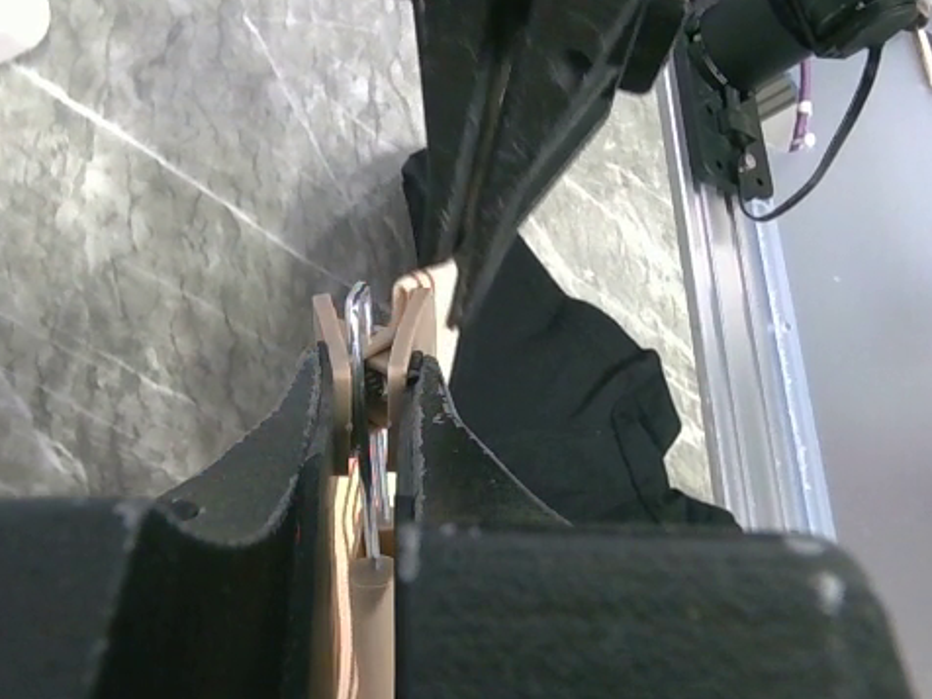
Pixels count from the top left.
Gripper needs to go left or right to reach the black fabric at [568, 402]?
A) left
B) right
B) right
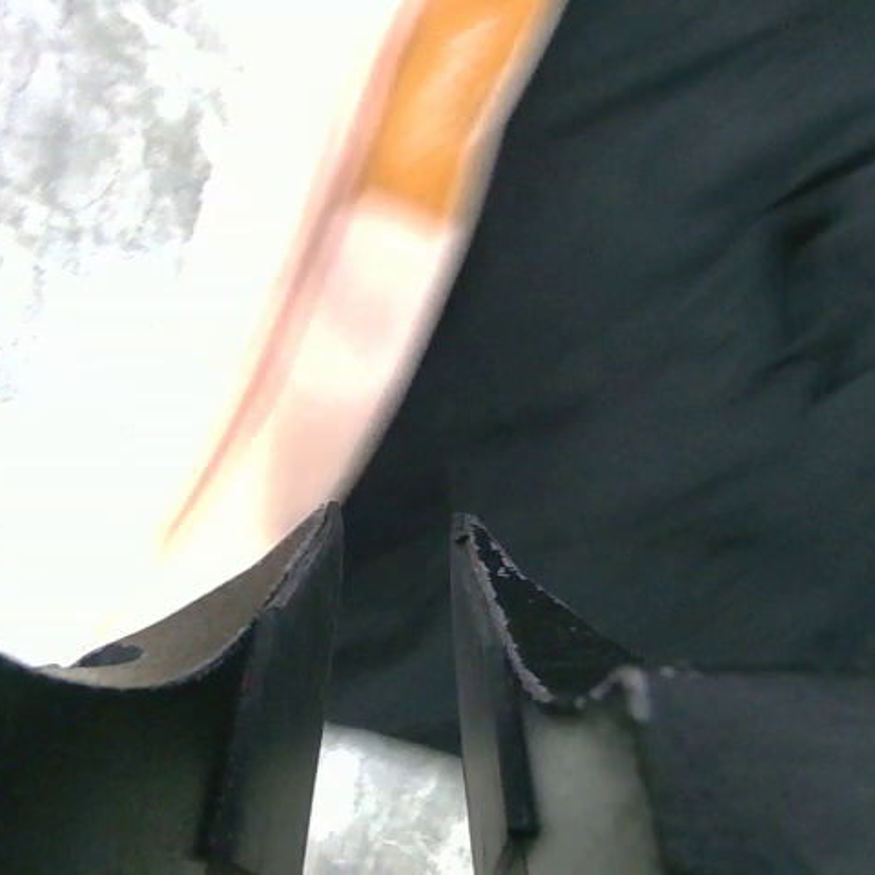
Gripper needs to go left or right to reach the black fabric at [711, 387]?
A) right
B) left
A) right
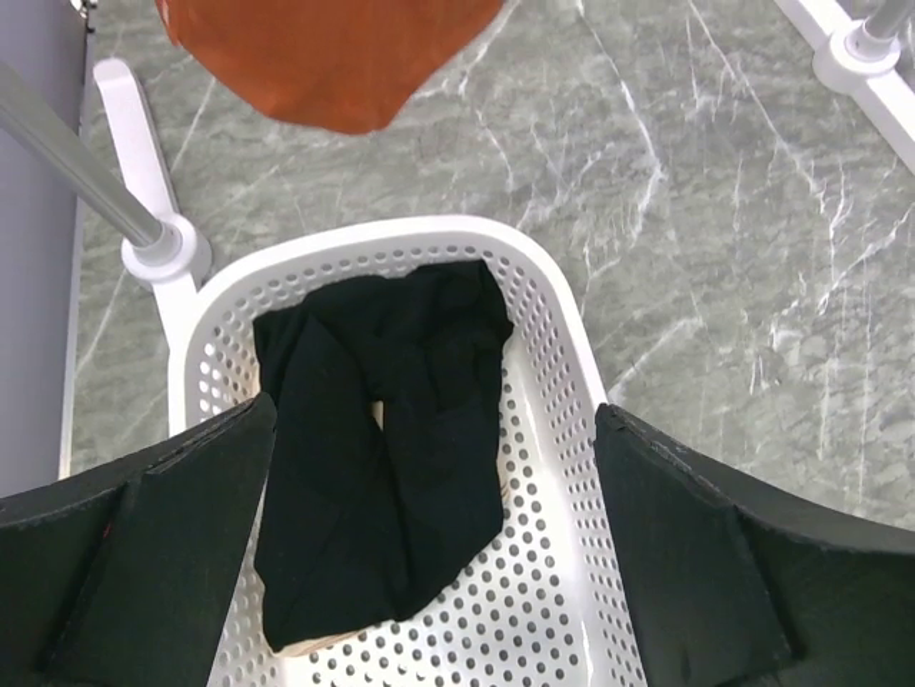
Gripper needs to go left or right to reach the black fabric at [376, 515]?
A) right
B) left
B) left
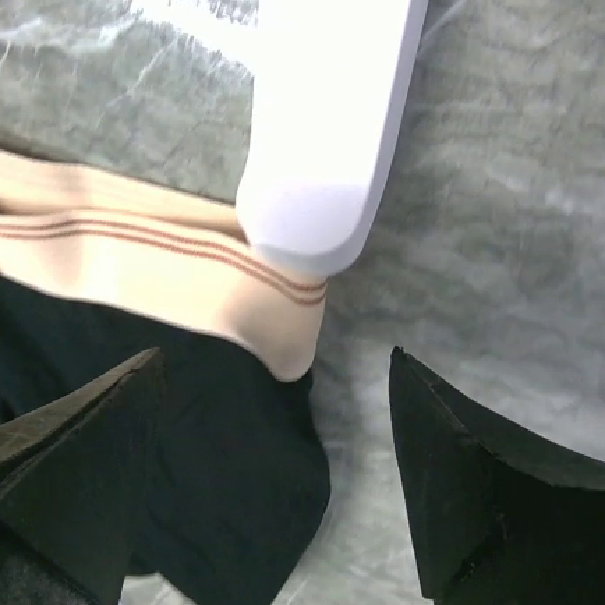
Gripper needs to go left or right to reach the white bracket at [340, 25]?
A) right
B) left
A) right
